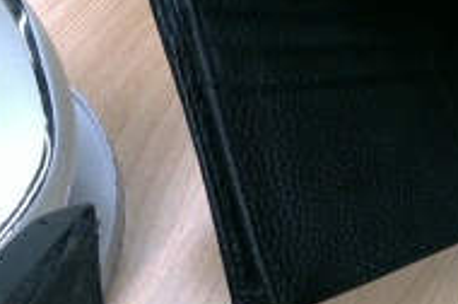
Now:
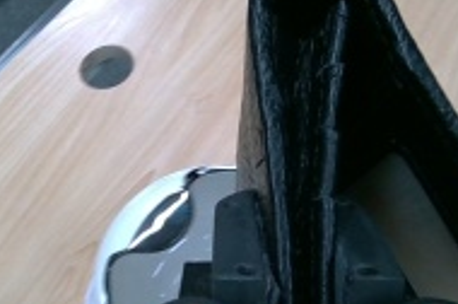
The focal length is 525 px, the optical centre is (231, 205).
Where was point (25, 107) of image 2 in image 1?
out of view
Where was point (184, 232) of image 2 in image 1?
out of view
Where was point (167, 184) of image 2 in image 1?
out of view
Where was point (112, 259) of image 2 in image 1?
out of view
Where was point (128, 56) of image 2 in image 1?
out of view
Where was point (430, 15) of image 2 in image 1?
out of view
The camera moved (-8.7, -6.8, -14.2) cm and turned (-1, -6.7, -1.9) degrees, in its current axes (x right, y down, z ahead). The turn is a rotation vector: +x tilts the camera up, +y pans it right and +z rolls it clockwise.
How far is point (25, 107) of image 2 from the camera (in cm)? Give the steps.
In image 1: out of view, so can't triangulate
Estimated depth ~ 45.5 cm
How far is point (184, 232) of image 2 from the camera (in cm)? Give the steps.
In image 1: out of view, so can't triangulate
Estimated depth ~ 26.7 cm
